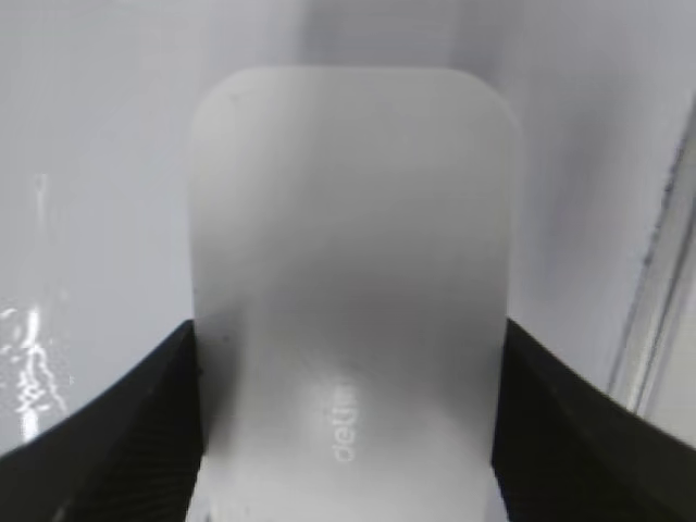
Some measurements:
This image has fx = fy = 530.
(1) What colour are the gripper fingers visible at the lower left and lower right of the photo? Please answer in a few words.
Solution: Black or very dark
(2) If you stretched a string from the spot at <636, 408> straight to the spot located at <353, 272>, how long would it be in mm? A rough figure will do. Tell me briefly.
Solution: About 187 mm, straight-line.
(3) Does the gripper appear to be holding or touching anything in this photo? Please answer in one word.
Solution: Yes
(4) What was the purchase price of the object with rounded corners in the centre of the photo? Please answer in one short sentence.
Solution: The price of the object cannot be determined from the photo.
